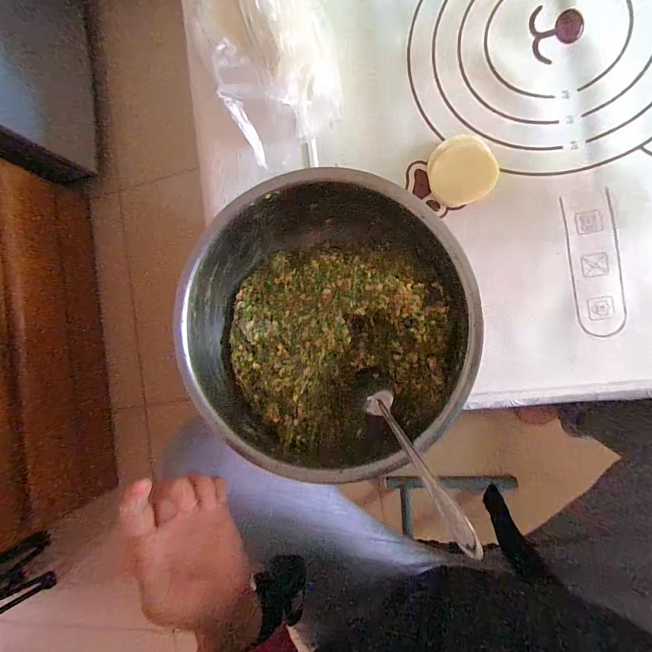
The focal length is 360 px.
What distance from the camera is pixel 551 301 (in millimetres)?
340

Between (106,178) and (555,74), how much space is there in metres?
1.10

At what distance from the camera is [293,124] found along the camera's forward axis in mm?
392

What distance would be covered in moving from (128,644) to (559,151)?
2129 millimetres

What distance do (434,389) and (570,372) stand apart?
137 millimetres

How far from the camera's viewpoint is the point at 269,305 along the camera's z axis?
35.7 centimetres

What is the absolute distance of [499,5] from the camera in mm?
352

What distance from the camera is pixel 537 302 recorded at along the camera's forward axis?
344mm

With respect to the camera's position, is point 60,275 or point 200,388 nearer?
point 200,388

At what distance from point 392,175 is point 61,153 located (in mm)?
1018

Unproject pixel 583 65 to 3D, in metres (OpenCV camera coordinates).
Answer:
(0.242, -0.244, 0.333)

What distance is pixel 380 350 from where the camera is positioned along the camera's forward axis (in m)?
0.34

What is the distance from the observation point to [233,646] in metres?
0.33

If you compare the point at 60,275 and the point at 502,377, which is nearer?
the point at 502,377

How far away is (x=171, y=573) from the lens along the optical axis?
25.5 centimetres

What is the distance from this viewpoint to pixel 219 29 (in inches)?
14.69

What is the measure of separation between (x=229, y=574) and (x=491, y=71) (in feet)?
1.71

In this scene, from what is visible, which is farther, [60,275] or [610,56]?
[60,275]

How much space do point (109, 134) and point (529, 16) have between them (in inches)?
43.40

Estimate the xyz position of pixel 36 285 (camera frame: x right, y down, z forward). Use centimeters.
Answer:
(-66.8, -9.4, 82.0)

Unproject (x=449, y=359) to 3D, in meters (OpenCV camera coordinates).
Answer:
(0.111, 0.030, 0.320)
